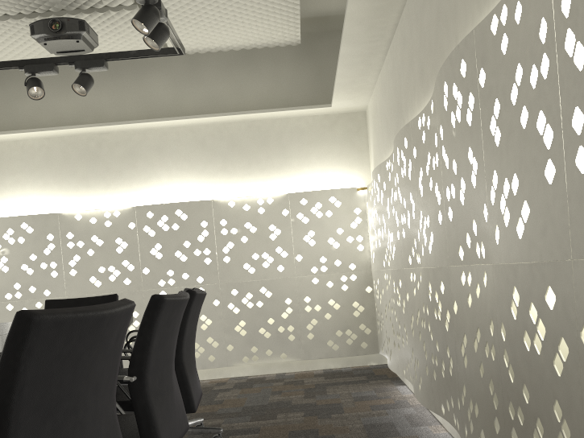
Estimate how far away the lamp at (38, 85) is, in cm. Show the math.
Endpoints: (40, 64), (40, 99)
Actual size ≈ 20.0 cm
Size in pixels = 99 − 64 = 35 px
Focal length ≈ 710 px
Distance = focal length × actual size ÷ size in pixels = 710 × 20.0 ÷ 35 = 405.7 cm
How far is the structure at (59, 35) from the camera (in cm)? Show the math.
Endpoints: (31, 36), (95, 33)
Actual size ≈ 39.2 cm
Size in pixels = √((95 − 31)² + (36 − 33)²) = 64 px
Distance = focal length × actual size ÷ size in pixels = 710 × 39.2 ÷ 64 = 434.9 cm
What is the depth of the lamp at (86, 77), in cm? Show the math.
Endpoints: (85, 59), (84, 96)
Actual size ≈ 20.3 cm
Size in pixels = √((85 − 84)² + (96 − 59)²) = 37 px
Distance = focal length × actual size ÷ size in pixels = 710 × 20.3 ÷ 37 = 389.5 cm
